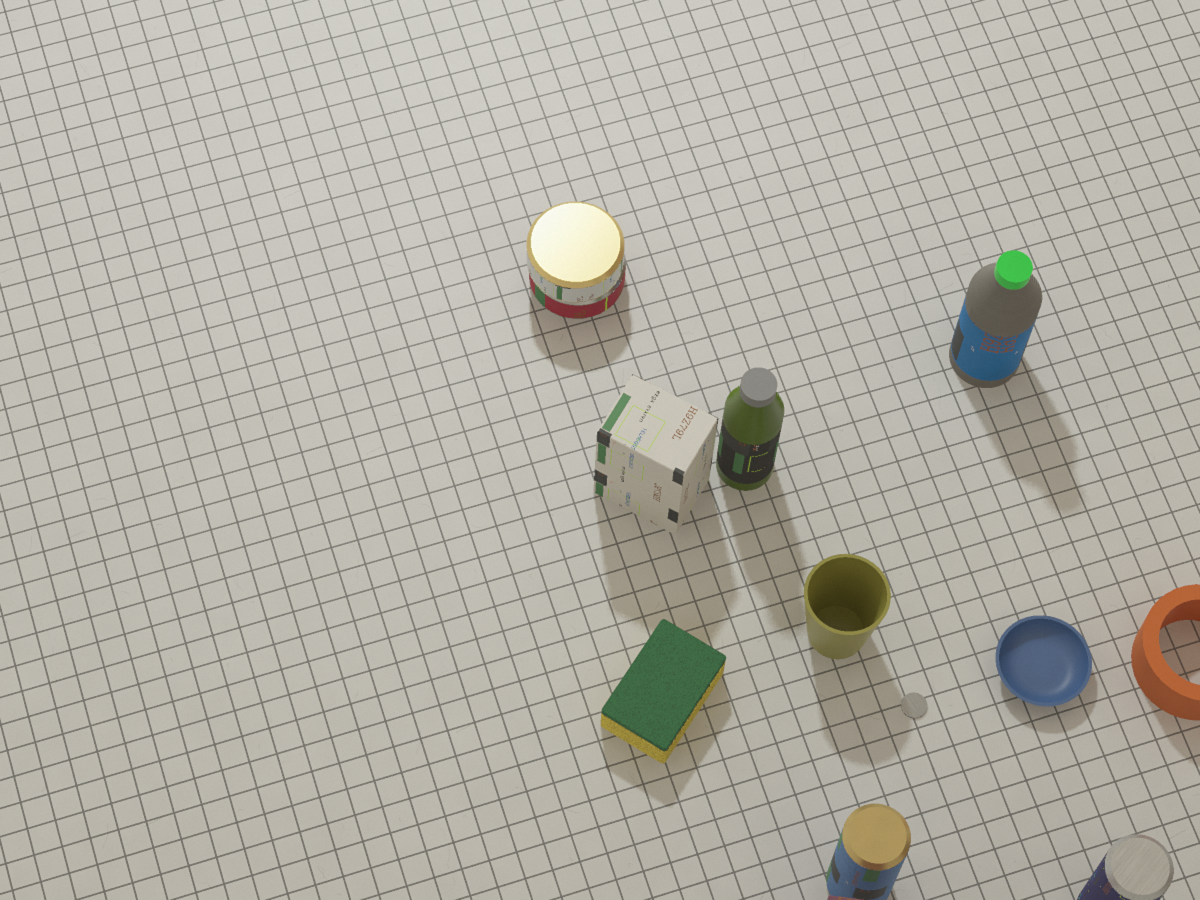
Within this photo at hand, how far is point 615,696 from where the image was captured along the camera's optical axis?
232.2cm

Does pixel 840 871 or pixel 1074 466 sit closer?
pixel 840 871

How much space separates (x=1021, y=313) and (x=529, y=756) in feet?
1.81

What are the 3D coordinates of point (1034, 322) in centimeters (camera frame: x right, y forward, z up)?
(36.7, 240.7, 10.8)

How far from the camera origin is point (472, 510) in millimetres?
2429

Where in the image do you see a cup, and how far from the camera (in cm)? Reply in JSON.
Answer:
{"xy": [844, 604], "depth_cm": 239.4}

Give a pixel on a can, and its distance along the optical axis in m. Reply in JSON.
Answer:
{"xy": [575, 251], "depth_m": 2.455}

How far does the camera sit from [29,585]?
7.841 ft

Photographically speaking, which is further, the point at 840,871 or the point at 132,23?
the point at 132,23

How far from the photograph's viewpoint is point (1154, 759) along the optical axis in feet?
7.72

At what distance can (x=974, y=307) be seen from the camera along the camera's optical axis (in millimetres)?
2388

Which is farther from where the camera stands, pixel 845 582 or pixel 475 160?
pixel 475 160

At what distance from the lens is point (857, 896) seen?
2245 mm

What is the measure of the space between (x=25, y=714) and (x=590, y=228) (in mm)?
631

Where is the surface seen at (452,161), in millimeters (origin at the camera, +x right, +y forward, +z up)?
(-133, 2569, 260)

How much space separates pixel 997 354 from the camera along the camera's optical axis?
2.43 meters

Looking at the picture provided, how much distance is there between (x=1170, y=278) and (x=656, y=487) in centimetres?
52.9

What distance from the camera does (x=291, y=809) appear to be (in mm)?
2316

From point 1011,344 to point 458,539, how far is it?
19.58 inches
